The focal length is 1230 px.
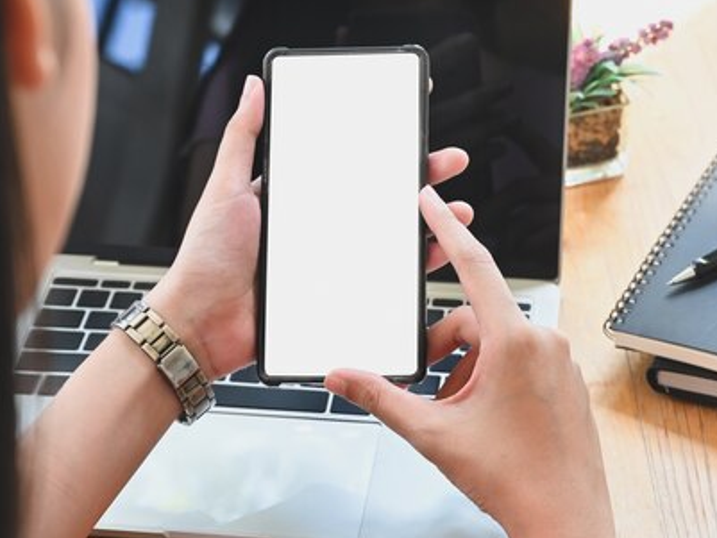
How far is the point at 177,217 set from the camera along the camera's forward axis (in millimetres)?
953

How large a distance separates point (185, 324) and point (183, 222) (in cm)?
17

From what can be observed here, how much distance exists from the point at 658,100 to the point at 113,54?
0.48m

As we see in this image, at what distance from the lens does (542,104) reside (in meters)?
0.89

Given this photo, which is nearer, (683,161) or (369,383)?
(369,383)

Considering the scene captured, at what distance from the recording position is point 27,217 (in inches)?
16.3

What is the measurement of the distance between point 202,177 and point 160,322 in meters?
0.18

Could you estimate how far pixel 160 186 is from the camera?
3.12 ft

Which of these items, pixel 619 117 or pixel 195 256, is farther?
pixel 619 117

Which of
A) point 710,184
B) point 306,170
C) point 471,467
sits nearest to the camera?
point 471,467

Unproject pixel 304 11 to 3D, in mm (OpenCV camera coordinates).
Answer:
(-38, -185, 892)

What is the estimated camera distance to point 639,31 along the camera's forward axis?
1.05 meters

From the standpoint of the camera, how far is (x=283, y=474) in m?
0.80

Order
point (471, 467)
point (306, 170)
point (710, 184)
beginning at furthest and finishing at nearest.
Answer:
point (710, 184), point (306, 170), point (471, 467)

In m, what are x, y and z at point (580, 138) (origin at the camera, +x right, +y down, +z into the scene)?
(0.18, -0.11, 1.01)

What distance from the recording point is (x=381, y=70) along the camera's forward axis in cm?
80

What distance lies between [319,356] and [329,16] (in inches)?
10.4

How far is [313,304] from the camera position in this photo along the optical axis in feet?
2.57

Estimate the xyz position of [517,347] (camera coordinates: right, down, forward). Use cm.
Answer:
(9, 4, 69)

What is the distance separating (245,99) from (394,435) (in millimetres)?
241

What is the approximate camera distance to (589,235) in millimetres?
986

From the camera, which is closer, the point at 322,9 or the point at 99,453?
the point at 99,453

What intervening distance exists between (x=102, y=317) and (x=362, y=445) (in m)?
0.25
